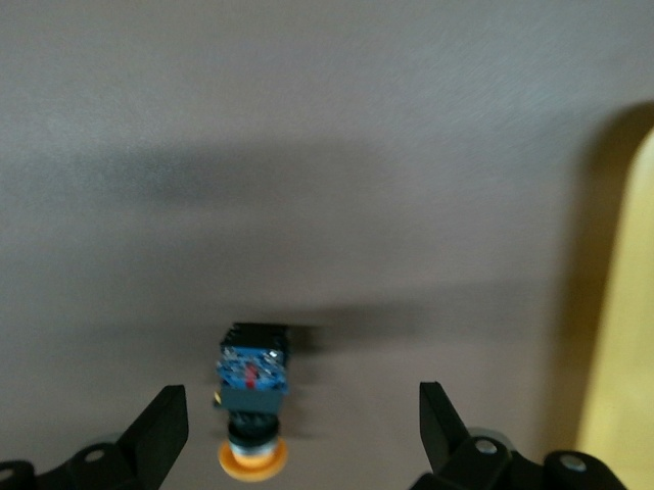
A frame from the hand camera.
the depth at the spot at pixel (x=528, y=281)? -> about 212 millimetres
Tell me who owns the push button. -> Can't tell from the photo.
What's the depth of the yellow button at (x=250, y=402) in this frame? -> about 208 millimetres
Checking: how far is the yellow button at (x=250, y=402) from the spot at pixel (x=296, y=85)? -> about 164 millimetres
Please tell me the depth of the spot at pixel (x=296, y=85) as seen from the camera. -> about 193 millimetres
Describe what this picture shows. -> A push-button switch with an orange-yellow cap and a blue body lies on a plain grey surface between two black gripper fingers, with part of a pale yellow object at the right edge.
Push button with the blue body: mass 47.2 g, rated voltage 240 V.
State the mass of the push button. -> The push button's mass is 47.2 g.
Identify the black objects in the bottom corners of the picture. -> Gripper fingers.
